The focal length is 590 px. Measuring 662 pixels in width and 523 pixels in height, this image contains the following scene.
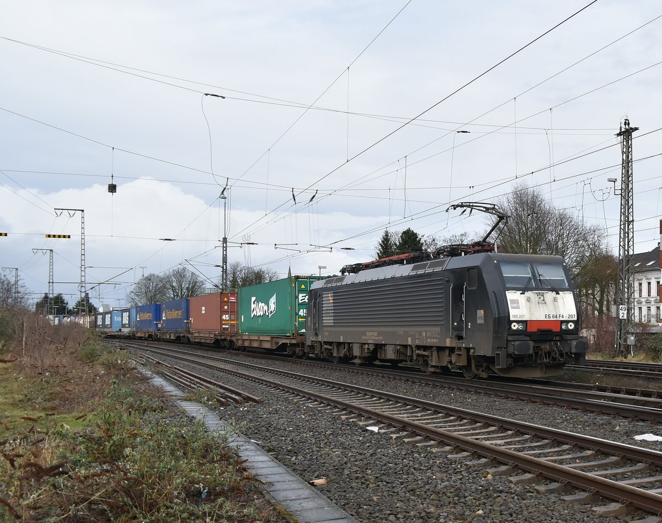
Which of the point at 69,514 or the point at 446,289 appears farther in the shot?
the point at 446,289

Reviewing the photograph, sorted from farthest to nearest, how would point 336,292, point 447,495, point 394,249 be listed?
point 394,249 → point 336,292 → point 447,495

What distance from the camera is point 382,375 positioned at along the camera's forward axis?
55.6ft

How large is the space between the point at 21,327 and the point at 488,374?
1669 cm

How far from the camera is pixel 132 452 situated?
5031 mm

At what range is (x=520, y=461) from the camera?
6738 mm

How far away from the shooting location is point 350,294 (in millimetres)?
20453

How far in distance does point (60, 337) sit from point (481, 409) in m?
17.8

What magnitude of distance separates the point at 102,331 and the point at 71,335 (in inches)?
1461

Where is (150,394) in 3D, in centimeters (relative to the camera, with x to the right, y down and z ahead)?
(-379, 279, 1236)

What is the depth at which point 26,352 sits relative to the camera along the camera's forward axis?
668 inches

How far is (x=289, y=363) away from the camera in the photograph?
2312 centimetres

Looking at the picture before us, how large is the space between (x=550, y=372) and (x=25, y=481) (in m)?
12.0

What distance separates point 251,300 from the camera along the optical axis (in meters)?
30.7

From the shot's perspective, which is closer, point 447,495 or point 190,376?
point 447,495

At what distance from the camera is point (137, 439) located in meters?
5.27

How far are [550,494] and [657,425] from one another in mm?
4139

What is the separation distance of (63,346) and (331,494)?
51.2 ft

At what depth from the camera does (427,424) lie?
951 centimetres

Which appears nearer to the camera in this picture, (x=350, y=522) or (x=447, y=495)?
(x=350, y=522)

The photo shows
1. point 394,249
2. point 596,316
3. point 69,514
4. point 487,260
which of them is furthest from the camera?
point 394,249

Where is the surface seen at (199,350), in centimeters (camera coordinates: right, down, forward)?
(-797, 539, 3575)

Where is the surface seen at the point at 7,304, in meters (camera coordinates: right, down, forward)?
(-16.22, 2.15, 29.50)
